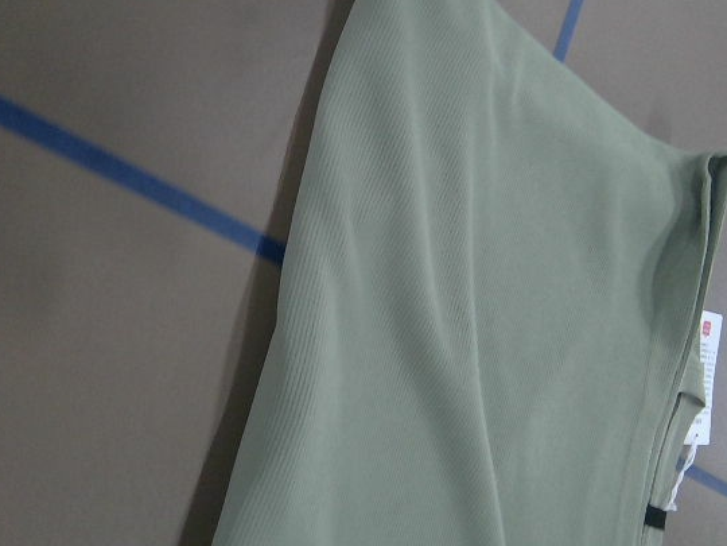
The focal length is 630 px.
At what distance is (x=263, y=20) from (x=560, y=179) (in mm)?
199

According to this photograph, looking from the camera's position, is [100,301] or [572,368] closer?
[100,301]

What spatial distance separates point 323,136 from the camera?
0.280 metres

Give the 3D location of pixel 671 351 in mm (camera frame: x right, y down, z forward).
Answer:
(206, 52, 425)

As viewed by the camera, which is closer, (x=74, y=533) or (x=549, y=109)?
(x=74, y=533)

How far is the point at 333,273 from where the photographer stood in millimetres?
279

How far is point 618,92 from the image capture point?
0.409 m

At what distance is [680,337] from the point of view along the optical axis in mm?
430

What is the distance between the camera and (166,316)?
240 millimetres

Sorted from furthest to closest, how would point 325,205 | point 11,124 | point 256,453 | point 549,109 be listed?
point 549,109 > point 325,205 > point 256,453 > point 11,124

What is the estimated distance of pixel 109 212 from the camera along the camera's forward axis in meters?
0.230

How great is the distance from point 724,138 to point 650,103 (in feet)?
0.335

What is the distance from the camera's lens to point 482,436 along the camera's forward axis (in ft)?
1.103

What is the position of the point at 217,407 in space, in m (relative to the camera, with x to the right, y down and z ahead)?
(-0.059, 0.054, 0.252)

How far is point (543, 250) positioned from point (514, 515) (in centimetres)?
15.0

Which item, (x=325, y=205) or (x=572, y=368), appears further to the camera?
(x=572, y=368)

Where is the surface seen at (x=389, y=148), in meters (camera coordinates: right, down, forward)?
(0.012, -0.059, 0.297)

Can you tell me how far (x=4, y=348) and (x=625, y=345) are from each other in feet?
1.152

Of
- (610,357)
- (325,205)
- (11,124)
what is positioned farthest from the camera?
(610,357)

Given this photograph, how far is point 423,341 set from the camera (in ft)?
1.019

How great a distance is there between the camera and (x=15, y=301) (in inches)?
8.25

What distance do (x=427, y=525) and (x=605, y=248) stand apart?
202mm

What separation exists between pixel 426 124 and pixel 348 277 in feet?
0.291
